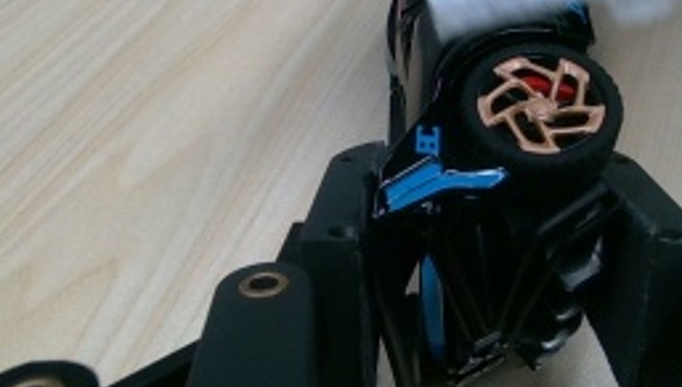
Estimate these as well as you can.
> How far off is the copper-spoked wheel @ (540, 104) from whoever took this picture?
Approximately 70 mm.
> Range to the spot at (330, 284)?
74 mm.
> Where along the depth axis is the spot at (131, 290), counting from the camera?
Around 151 mm.
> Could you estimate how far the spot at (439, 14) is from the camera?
About 80 mm from the camera.
